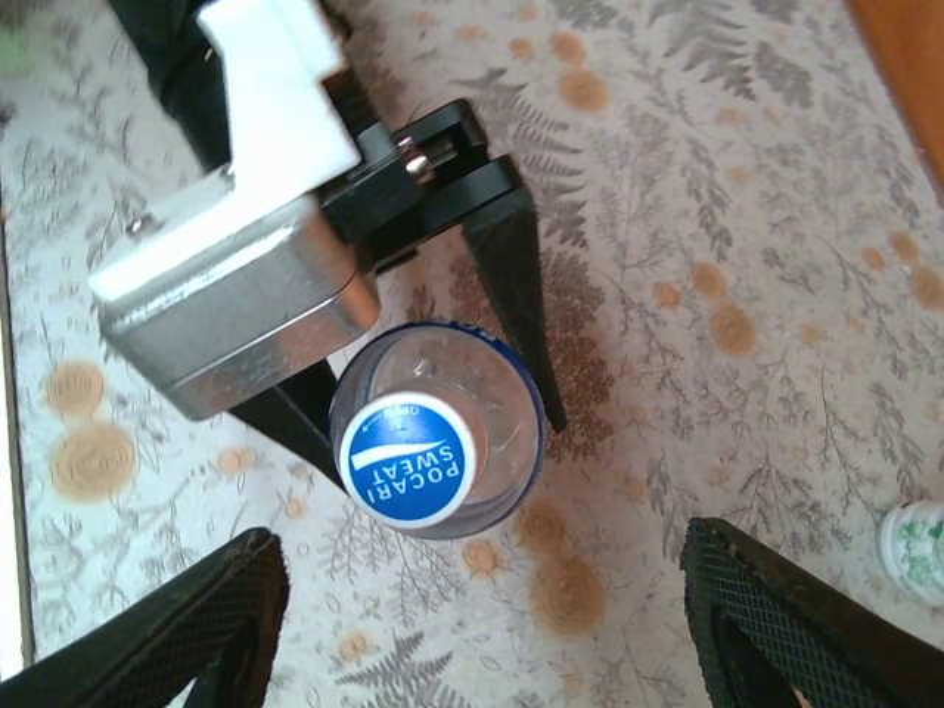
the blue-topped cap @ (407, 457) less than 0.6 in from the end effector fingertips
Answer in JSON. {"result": false}
